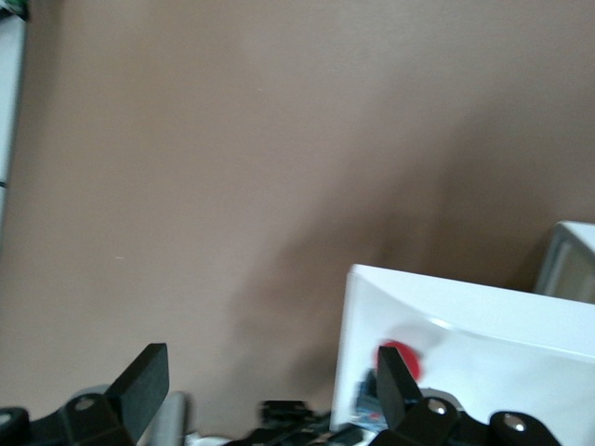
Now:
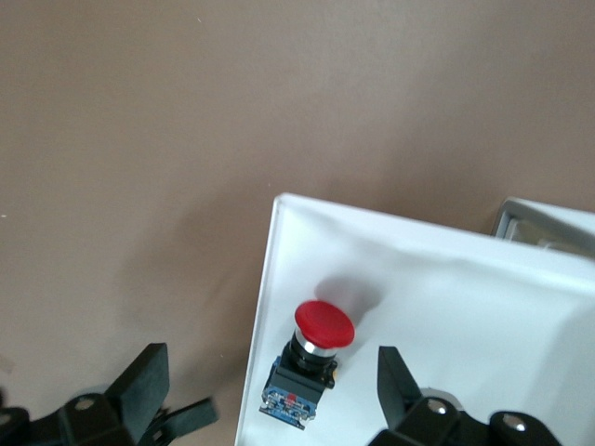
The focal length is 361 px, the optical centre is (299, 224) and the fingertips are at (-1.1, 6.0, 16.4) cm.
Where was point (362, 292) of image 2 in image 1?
[428, 335]
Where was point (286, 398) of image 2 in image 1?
[370, 415]
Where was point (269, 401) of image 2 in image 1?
[354, 416]
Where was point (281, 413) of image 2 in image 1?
[365, 424]
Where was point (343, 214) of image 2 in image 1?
[401, 287]
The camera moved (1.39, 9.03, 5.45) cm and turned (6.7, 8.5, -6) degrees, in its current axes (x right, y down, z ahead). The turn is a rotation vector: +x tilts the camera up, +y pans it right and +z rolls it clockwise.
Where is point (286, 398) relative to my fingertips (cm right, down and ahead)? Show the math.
Same point in image 1: (370, 415)
Lens distortion: small
Corrected for the turn = (370, 415) rotated by (-6.7, -8.5, 6) degrees = (295, 474)
Parallax in y = 474 - 398 = 76 px
Pixels from centre = 474 - 224 = 250 px
Depth = (focal length * move down - pixels from centre * move ahead) / parallax = (361 * 9.03 - 250 * 5.45) / 76 = (3259.83 - 1362.5) / 76 = 1897.33 / 76 = 25.0 cm
Right of the camera = (x - centre x) * depth / focal length = (286 - 299) * 25.0 / 361 = -0.9 cm
Down from the camera = (y - centre y) * depth / focal length = (398 - 224) * 25.0 / 361 = 12.0 cm
From the fingertips = (right, down, depth) - fingertips = (-0.9, 12.0, 25.0) - (-1.1, 6.0, 16.4) = (0.2, 6.0, 8.6) cm
Between the fingers? no
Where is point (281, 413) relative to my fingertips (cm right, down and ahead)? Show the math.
Same point in image 1: (365, 424)
Lens distortion: small
Corrected for the turn = (365, 424) rotated by (-6.7, -8.5, 6) degrees = (289, 484)
Parallax in y = 484 - 413 = 71 px
Pixels from centre = 484 - 224 = 260 px
Depth = (focal length * move down - pixels from centre * move ahead) / parallax = (361 * 9.03 - 260 * 5.45) / 71 = (3259.83 - 1417) / 71 = 1842.83 / 71 = 26.0 cm
Right of the camera = (x - centre x) * depth / focal length = (281 - 299) * 26.0 / 361 = -1.3 cm
Down from the camera = (y - centre y) * depth / focal length = (413 - 224) * 26.0 / 361 = 13.6 cm
From the fingertips = (right, down, depth) - fingertips = (-1.3, 13.6, 26.0) - (-1.1, 6.0, 16.4) = (-0.2, 7.6, 9.6) cm
Between the fingers? no
